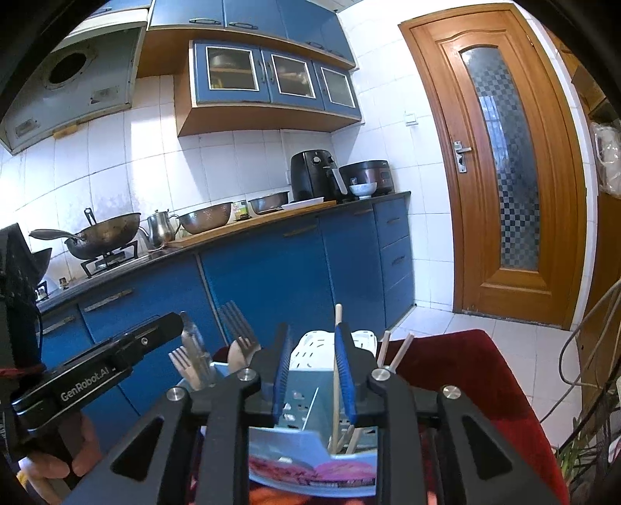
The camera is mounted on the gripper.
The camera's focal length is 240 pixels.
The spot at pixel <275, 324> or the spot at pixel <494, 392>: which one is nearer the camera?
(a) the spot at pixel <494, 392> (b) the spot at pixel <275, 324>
a
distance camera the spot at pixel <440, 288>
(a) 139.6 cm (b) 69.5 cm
a
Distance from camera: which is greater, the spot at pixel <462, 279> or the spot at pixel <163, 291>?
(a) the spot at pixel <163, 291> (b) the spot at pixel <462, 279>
b
